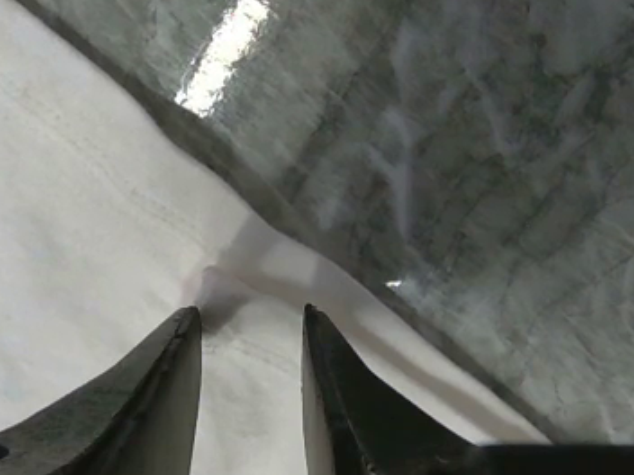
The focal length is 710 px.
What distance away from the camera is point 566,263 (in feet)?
0.457

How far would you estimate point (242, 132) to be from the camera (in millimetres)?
138

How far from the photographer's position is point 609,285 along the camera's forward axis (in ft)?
0.458

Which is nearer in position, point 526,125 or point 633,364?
point 526,125

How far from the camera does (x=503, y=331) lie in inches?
5.93

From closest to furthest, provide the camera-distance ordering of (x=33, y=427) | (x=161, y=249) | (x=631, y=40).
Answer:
(x=33, y=427)
(x=631, y=40)
(x=161, y=249)

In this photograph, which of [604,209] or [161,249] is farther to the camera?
[161,249]

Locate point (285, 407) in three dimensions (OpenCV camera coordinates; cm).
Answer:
(-0.8, 4.2, 17.4)

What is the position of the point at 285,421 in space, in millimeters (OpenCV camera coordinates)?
(-8, 46, 177)

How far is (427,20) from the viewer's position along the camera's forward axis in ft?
0.396

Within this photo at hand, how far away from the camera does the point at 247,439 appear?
0.600 ft

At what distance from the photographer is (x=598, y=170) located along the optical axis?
12.8 centimetres

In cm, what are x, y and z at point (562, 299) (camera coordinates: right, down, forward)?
(4.9, 1.2, 14.4)

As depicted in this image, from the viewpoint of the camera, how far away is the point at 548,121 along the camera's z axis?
12.6cm

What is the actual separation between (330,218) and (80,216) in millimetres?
58

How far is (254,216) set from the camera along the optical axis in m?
0.148

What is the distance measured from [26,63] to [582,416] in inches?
5.51

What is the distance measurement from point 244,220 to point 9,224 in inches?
2.31

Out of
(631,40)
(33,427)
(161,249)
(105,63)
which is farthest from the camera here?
(161,249)

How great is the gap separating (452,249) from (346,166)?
27 millimetres

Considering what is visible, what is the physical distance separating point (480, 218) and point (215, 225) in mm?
55

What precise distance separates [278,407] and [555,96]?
9.8 centimetres
